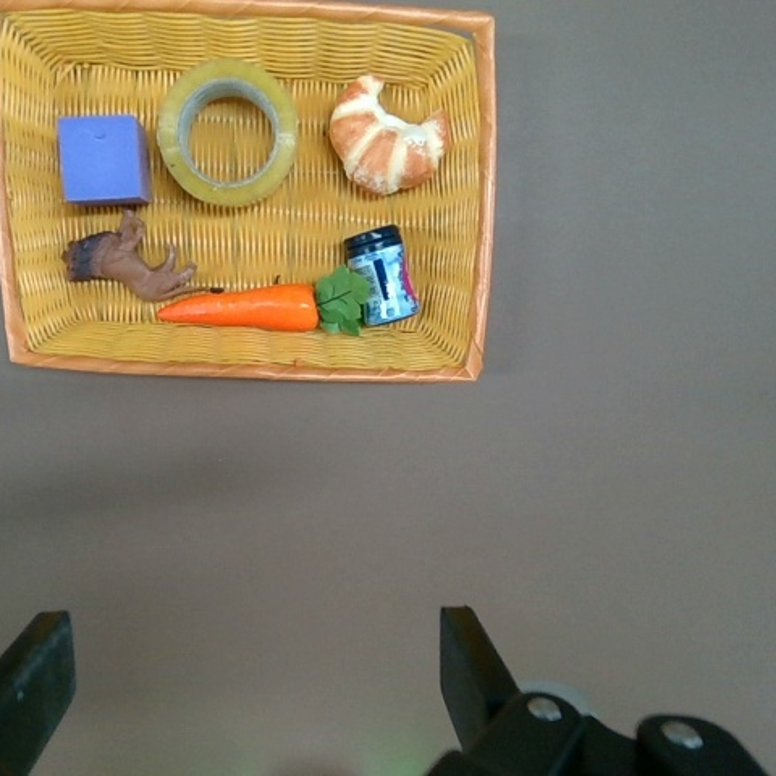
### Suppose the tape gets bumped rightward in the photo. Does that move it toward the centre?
yes

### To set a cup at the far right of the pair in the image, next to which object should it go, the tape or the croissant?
the croissant

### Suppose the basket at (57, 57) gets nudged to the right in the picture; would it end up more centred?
yes

